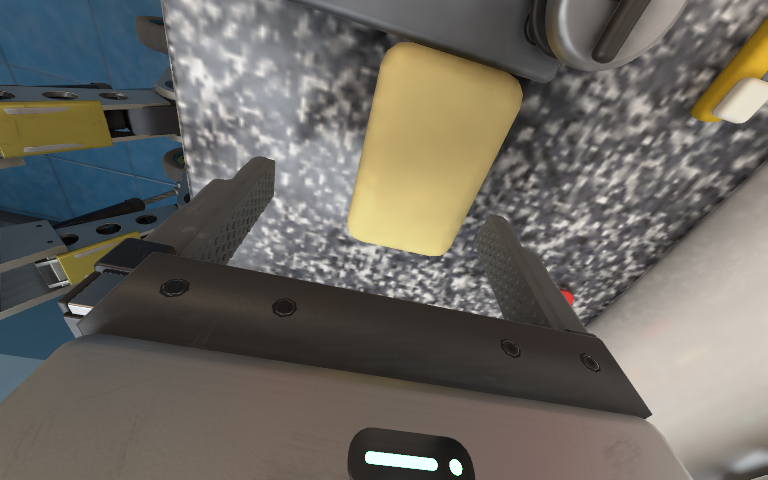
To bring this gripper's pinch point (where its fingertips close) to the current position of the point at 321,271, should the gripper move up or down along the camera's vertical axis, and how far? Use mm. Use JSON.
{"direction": "down", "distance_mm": 44}

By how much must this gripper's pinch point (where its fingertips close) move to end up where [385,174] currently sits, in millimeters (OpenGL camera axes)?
(1, 16, 0)

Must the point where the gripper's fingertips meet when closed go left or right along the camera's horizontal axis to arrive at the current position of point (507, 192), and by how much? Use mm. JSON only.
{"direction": "right", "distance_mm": 81}

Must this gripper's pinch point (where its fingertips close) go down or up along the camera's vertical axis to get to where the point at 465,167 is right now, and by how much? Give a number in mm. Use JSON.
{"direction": "up", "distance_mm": 19}

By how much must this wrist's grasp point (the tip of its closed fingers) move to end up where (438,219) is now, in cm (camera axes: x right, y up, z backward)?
(3.2, -0.7, -1.6)

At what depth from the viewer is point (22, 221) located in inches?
47.30

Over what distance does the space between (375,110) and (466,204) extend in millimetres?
70

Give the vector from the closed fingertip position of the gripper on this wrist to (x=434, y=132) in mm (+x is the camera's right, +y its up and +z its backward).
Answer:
(24, 33, 13)

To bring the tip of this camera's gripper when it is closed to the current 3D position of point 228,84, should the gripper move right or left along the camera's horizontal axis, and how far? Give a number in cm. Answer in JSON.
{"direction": "left", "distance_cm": 8.3}

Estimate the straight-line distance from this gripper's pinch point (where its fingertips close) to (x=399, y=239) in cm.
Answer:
3.2

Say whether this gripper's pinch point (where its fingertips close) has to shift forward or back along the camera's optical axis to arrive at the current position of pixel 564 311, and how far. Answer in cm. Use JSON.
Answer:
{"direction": "back", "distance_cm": 5.0}

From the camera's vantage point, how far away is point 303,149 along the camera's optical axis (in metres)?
0.175

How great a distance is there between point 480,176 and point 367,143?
0.062m

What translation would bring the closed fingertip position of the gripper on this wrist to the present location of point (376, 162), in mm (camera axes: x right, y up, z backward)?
(-4, 21, 3)

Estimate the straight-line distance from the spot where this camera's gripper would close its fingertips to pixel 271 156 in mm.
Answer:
81

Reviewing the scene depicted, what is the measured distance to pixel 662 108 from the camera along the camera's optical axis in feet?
0.520

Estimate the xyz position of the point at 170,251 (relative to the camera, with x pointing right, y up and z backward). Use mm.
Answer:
(-55, -3, -75)

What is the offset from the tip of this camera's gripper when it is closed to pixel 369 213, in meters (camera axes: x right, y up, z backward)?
(-0.008, -0.003, -0.014)

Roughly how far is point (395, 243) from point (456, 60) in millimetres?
99

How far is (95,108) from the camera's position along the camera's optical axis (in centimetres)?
41.8
